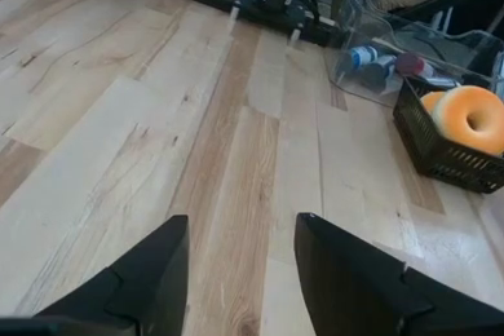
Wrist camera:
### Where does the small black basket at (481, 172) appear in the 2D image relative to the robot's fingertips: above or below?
above

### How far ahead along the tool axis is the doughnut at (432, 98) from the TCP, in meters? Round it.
0.37 m

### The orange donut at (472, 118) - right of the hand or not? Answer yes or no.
yes

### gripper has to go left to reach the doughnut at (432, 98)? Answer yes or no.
no

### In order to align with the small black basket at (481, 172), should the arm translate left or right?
right

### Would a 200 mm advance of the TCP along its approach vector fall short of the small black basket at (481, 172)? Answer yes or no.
yes

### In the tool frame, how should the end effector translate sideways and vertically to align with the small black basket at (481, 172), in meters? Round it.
right: 0.27 m / down: 0.11 m

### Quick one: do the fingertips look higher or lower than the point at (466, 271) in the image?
higher

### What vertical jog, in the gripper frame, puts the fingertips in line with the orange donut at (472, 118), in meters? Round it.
down: 0.05 m

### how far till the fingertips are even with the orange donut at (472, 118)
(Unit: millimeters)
314 mm

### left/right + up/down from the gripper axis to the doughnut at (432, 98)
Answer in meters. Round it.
right: 0.24 m / down: 0.04 m

